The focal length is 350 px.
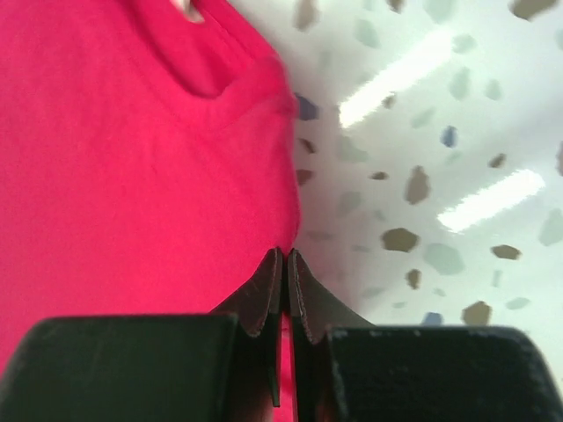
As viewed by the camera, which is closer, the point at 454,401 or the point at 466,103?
the point at 454,401

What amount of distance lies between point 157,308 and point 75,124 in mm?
148

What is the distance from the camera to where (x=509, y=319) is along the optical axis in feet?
0.657

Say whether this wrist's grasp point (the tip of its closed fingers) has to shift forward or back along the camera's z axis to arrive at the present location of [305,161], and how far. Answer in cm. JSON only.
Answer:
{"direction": "forward", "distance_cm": 6.6}

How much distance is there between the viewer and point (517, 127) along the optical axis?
0.579 feet

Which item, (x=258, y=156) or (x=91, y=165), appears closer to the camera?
(x=258, y=156)

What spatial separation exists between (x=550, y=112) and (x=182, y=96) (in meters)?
0.207

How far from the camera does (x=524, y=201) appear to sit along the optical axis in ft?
0.602

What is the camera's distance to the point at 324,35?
19.5 centimetres

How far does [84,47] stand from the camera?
23.3 centimetres

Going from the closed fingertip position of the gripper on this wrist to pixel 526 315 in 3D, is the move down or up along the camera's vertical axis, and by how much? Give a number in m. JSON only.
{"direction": "down", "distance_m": 0.039}

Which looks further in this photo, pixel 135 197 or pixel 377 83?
pixel 135 197

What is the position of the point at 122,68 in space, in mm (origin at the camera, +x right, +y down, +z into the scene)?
(-111, -100, 230)

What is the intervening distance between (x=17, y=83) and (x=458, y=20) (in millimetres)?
294

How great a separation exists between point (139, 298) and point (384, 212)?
0.636ft

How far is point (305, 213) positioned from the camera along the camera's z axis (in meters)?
0.224

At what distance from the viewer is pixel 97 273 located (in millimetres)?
272

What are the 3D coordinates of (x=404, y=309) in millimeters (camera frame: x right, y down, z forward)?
(73, 59, 219)

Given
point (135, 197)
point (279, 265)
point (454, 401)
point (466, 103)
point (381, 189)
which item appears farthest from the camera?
point (135, 197)

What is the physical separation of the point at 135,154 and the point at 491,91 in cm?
22.2

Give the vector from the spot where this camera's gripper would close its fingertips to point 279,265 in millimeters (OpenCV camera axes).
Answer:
(-2, -1, -26)

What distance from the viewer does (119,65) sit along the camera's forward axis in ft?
0.755

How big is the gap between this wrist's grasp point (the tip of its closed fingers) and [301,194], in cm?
8.0

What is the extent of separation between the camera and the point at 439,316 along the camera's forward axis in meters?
0.213

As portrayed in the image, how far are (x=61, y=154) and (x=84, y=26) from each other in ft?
0.300

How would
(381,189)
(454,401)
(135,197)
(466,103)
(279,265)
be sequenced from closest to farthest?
(454,401) < (279,265) < (466,103) < (381,189) < (135,197)

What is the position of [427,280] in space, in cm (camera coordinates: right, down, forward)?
(8.4, 3.9, 21.0)
